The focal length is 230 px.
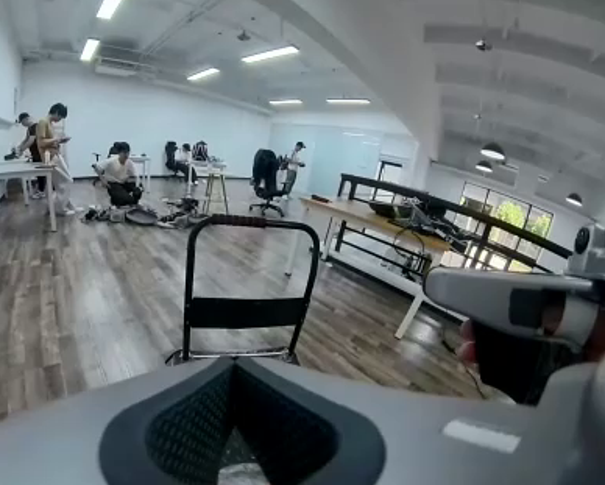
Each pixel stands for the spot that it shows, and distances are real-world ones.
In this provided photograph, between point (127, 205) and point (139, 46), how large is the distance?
387.3 cm

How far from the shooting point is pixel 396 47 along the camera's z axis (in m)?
1.81

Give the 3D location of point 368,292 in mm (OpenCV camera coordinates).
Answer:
(641, 469, 2287)

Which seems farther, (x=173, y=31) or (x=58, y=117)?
(x=173, y=31)

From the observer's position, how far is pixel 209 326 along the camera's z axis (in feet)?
2.64

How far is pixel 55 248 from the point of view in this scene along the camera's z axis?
4.563 ft

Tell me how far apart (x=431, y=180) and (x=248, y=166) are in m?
5.78

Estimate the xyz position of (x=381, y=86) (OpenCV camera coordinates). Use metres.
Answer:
(1.033, -1.826, 2.588)

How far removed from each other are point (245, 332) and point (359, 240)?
210.1cm

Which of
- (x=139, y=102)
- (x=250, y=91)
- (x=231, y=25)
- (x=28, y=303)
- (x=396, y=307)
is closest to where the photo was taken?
(x=28, y=303)

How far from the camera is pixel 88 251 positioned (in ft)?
5.08

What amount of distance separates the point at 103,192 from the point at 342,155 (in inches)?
236.87

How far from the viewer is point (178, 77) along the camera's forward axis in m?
4.73

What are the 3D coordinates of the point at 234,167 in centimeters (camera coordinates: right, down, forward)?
(-197.2, -230.2, 670.6)

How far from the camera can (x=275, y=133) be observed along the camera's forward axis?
22.146ft

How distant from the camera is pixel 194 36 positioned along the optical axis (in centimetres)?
343.3

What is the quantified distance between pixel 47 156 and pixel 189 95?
15.216ft

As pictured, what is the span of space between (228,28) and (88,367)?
5296mm

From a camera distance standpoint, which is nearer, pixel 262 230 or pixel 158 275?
pixel 158 275

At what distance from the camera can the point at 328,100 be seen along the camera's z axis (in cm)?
598.9

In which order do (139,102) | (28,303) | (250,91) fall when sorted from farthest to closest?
(250,91), (139,102), (28,303)

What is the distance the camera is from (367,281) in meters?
2.50

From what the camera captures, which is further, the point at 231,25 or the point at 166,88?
the point at 166,88
